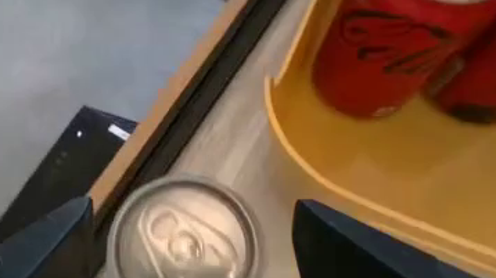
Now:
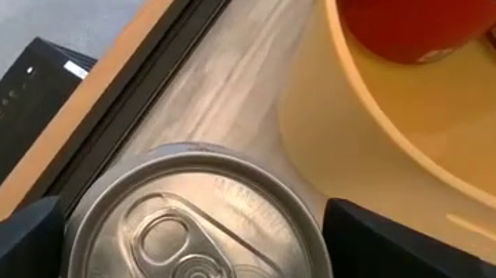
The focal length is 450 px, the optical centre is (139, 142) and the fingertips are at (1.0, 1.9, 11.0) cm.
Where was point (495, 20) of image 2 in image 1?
[416, 86]
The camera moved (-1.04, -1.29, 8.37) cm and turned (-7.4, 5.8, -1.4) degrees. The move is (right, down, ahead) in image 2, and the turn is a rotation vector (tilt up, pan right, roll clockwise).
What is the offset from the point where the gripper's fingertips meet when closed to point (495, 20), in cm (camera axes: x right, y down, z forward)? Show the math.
Match in image 1: (416, 86)
Lens distortion: small
With the camera's turn undone = (416, 86) rotated by (7.4, -5.8, 1.4) degrees = (364, 37)
Shift in x = 364 - 495 = -131 px
Pixels from centre = 364 - 139 = 225 px
Depth = (focal length * move right - pixels from centre * move ahead) / shift = (450 * (-1.04) - 225 * 8.37) / (-131) = (-468 - 1883.25) / (-131) = -2351.25 / (-131) = 17.9 cm
Right of the camera ~ 14.4 cm
Down from the camera ~ -5.0 cm
From the fingertips = (right, down, depth) - fingertips = (14.4, -5.0, 17.9) - (1.0, 1.9, 11.0) = (13.4, -6.9, 6.9) cm
Is that point where the fingertips would close? no
